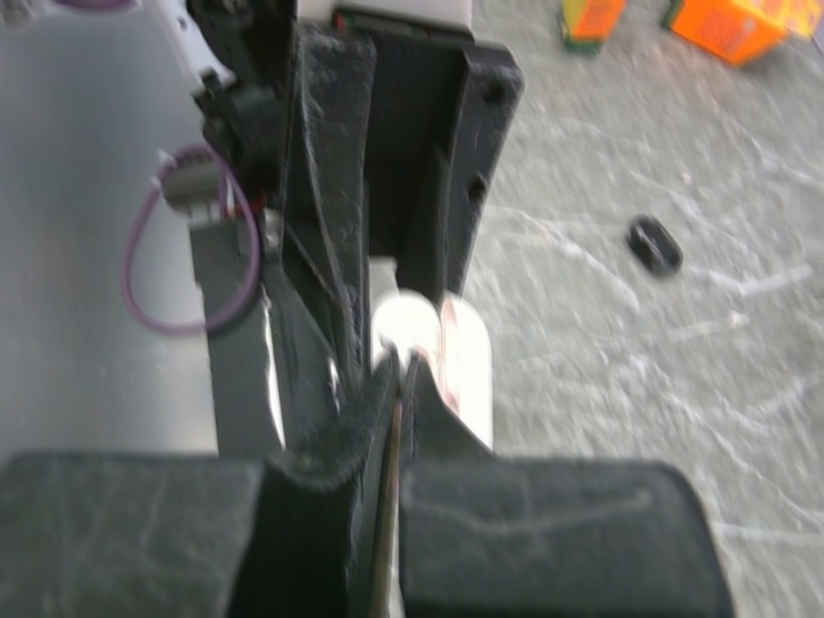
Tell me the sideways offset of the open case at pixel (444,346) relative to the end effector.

1.3 centimetres to the right

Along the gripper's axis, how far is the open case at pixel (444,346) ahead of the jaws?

1.6 centimetres

